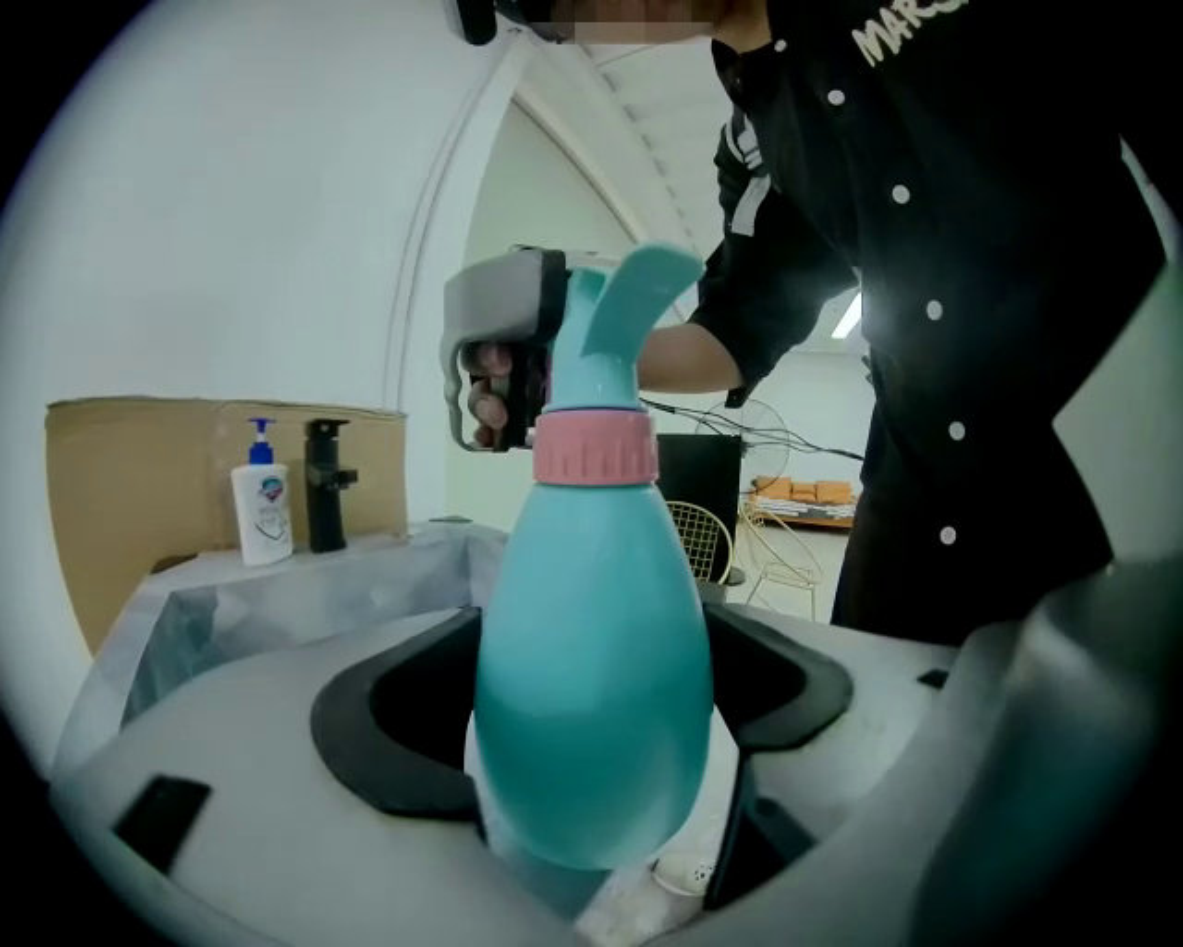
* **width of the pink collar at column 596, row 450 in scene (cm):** 2.2
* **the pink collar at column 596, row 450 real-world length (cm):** 3.7
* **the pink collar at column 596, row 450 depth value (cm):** 7.8
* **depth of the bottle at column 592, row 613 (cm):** 6.9
